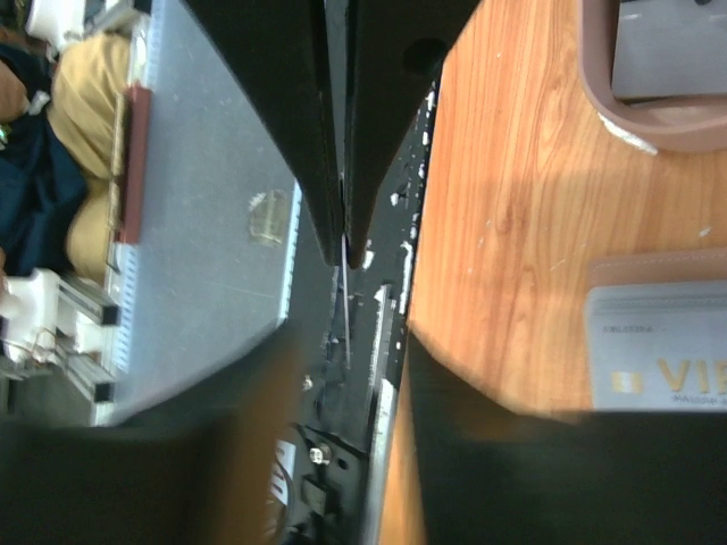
In terms of distance to the camera, between the pinkish-rimmed tray seen at (x=704, y=127) and pixel (x=476, y=321) the larger belongs to pixel (x=476, y=321).
The pinkish-rimmed tray seen at (x=704, y=127) and the card holder seen at (x=704, y=268) are 0.054 meters apart.
Pixel (x=205, y=414) lies at a distance from pixel (x=476, y=321) of about 0.209 meters.
The card holder seen at (x=704, y=268) lies at roughly 0.190 meters from the camera.
Looking through the camera, pixel (x=226, y=221) is about 0.469 meters away.
From the camera's viewpoint, the farther of pixel (x=561, y=504) and pixel (x=527, y=202) is pixel (x=527, y=202).
In the real scene, pixel (x=226, y=221) and pixel (x=674, y=337) are separated by 0.386 meters, point to point.
The front-to-back separation from pixel (x=205, y=414) back to pixel (x=674, y=337) is 0.106 meters.
